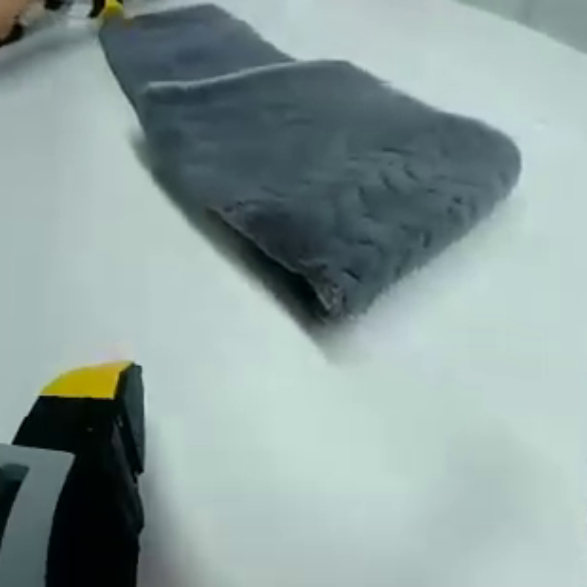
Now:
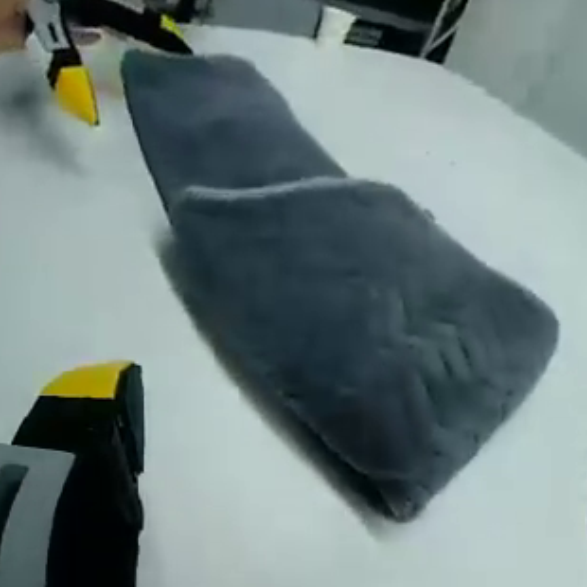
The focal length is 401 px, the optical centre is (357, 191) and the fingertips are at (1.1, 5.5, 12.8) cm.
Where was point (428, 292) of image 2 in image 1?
[374, 131]
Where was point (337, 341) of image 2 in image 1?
[278, 171]
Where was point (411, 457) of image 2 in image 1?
[335, 246]
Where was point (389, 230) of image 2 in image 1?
[335, 90]
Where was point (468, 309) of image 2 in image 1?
[416, 141]
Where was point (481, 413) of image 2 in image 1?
[421, 212]
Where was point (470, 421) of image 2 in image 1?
[406, 217]
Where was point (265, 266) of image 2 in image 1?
[215, 126]
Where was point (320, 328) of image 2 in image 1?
[265, 164]
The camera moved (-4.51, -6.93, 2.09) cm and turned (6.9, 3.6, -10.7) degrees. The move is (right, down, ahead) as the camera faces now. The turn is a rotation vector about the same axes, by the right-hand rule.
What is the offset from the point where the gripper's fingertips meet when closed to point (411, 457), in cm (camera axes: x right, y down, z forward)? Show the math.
In image 1: (335, 246)
Lens distortion: too large to triangulate
Depth by eye ≈ 13.9 cm
Right of the camera ≈ 2.3 cm
Down from the camera ≈ 11.0 cm
From the fingertips = (right, down, depth) − fingertips = (2.3, 11.0, 13.9) − (1.1, 5.5, 12.8) = (1.2, 5.5, 1.1) cm
Is that point where the fingertips would close? no
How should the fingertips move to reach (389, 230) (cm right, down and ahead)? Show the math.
In image 1: (335, 90)
Lens distortion: small
With the camera's turn undone = (335, 90) rotated by (-6.9, -3.6, 10.7) degrees = (325, 135)
Parallax in y = 135 − 230 = -95 px
Pixels from centre = 135 − 191 = -56 px
Depth = (focal length × move down − pixels from centre × move ahead) / parallax = (401 × (-6.93) − (-56) × 2.09) / (-95) = (-2778.93 − (-117.04)) / (-95) = -2661.89 / (-95) = 28.0 cm
Right of the camera = (x − centre x) × depth / focal length = (389 − 357) × 28.0 / 401 = 2.2 cm
Down from the camera = (y − centre y) × depth / focal length = (230 − 191) × 28.0 / 401 = 2.7 cm
From the fingertips = (right, down, depth) − fingertips = (2.2, 2.7, 28.0) − (1.1, 5.5, 12.8) = (1.1, -2.8, 15.2) cm
Is that point where the fingertips would close? no
